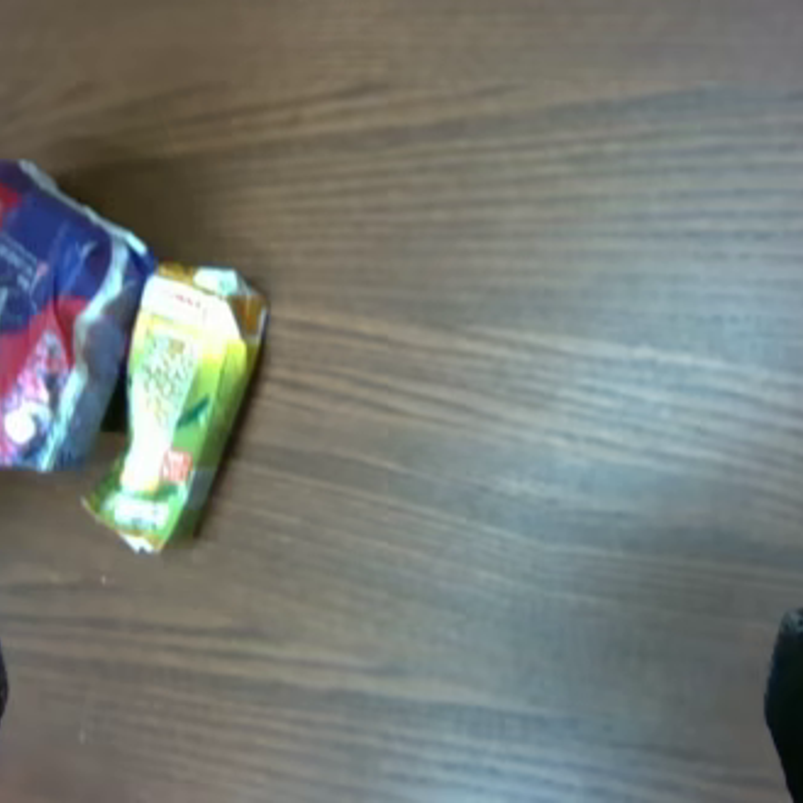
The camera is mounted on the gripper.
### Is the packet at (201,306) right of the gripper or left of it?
left

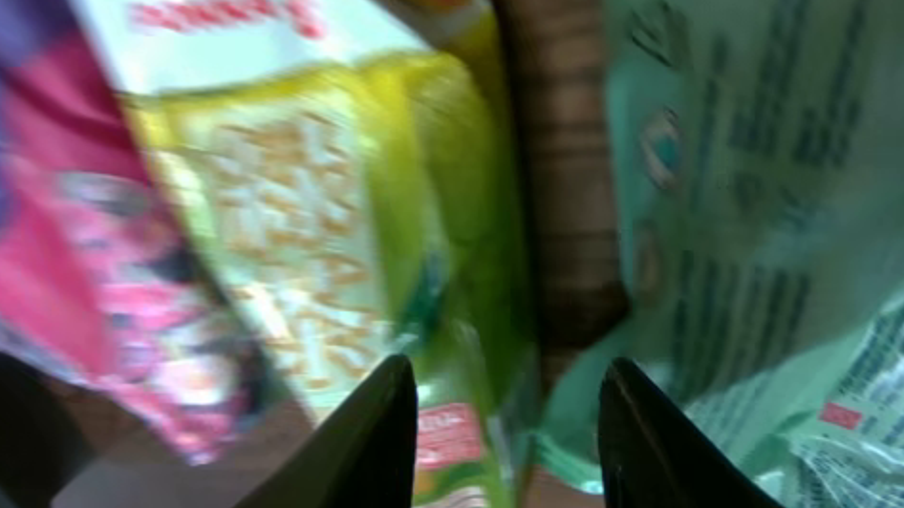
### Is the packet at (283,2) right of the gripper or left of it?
left

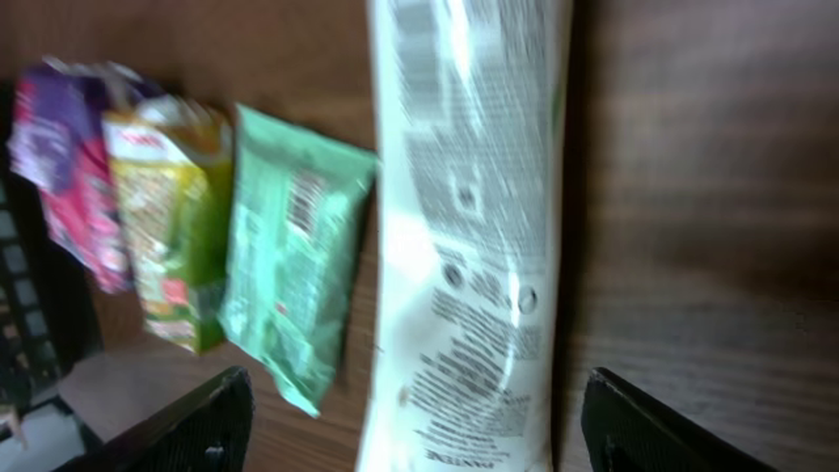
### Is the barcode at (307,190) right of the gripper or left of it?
left

